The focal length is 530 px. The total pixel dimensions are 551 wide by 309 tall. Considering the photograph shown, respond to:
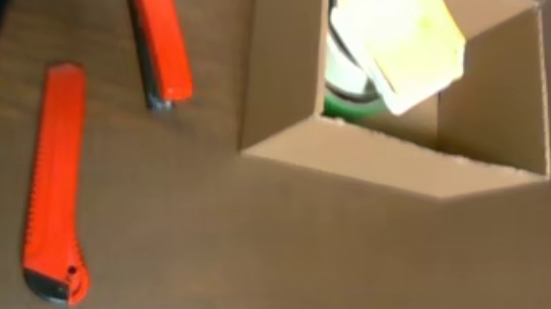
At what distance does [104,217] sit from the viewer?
0.322 m

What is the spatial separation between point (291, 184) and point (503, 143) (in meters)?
0.159

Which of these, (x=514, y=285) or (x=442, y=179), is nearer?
(x=442, y=179)

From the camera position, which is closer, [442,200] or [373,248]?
[373,248]

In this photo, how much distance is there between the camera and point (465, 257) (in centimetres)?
46.7

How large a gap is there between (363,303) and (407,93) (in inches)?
6.48

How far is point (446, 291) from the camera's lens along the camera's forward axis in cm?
44.8

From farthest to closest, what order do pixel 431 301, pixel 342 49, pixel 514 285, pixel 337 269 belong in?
pixel 514 285
pixel 431 301
pixel 337 269
pixel 342 49

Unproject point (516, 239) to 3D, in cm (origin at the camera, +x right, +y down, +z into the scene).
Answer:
(21.7, 7.8, 50.1)

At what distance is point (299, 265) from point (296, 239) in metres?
0.019

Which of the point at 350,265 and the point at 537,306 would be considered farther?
the point at 537,306

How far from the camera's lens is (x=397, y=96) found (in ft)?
1.108

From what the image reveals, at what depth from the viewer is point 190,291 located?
34.0cm

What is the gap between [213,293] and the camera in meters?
0.348

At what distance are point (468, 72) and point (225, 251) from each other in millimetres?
254

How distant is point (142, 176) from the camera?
0.340m

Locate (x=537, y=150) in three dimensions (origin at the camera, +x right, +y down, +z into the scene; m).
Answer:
(0.179, -0.003, 0.384)

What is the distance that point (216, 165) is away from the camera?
14.48 inches

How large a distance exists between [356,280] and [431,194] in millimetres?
103

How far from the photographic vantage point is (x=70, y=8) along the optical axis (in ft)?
1.108

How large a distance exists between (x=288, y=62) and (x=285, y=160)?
0.079 meters

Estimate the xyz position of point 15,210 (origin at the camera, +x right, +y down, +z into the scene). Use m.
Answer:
(-0.154, 0.033, 0.296)

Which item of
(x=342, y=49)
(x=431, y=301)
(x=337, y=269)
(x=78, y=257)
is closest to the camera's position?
(x=78, y=257)
